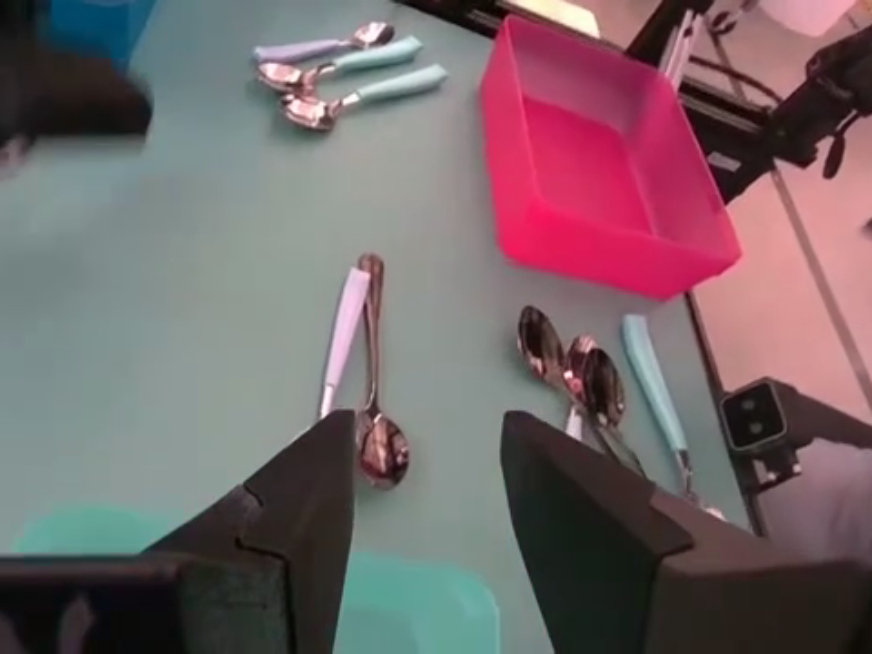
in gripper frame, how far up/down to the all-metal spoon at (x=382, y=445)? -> 11.3 centimetres down
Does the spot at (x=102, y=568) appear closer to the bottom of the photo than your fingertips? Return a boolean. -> True
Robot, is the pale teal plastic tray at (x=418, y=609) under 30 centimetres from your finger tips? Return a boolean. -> True
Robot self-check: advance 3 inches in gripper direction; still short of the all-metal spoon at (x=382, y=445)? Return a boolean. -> True
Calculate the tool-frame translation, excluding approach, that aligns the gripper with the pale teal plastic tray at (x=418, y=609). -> 1.0 centimetres right, then 17.9 centimetres down
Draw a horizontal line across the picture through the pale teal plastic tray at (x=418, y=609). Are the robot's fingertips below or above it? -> Above
